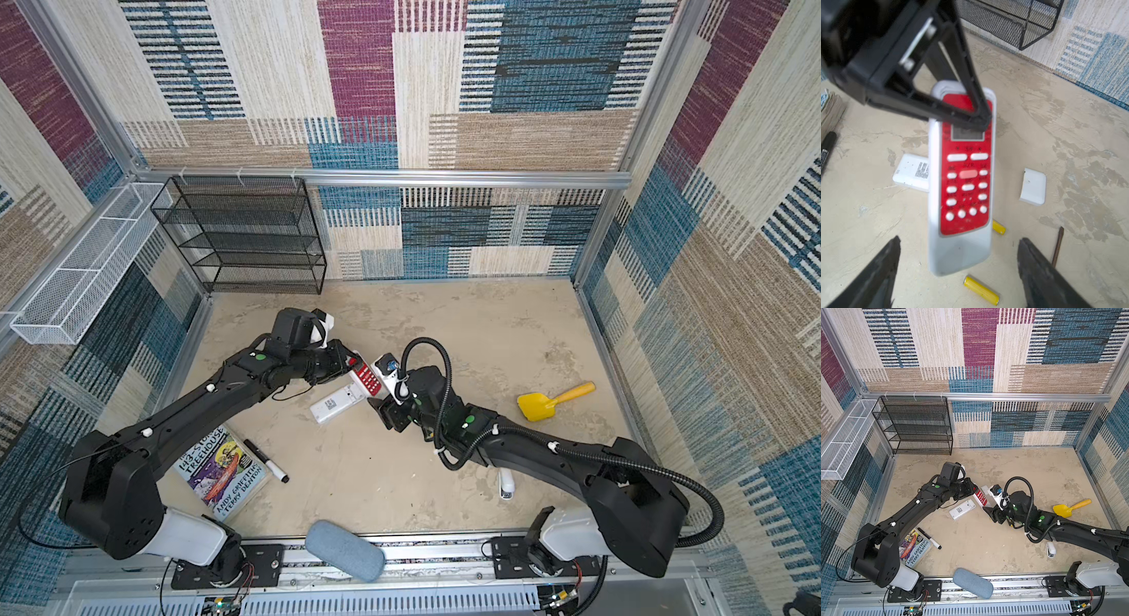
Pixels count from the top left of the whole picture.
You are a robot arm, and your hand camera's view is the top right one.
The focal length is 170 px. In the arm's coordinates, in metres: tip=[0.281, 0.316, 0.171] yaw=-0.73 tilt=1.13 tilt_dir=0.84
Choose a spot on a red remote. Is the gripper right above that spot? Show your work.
Red remote: pixel (965, 187)
Spot straight below the gripper: (957, 264)
Error right in the image ~ 0.005 m
Error up in the image ~ 0.041 m
Image right, in the arm's axes = (cos(yaw), sin(yaw)) = (cos(-0.73), sin(-0.73)) = (0.745, -0.667)
Image up, in the arm's axes = (-sin(yaw), cos(yaw)) = (0.667, 0.745)
Move = error right * image right + error up * image up = 0.005 * (0.745, -0.667) + 0.041 * (0.667, 0.745) = (0.031, 0.027) m
Goal = tip + move = (0.281, 0.316) + (0.031, 0.027) = (0.312, 0.343) m
Length of the move = sqrt(0.031**2 + 0.027**2) = 0.041 m
Lined up (within 0.02 m)? 0.041 >= 0.02, so no
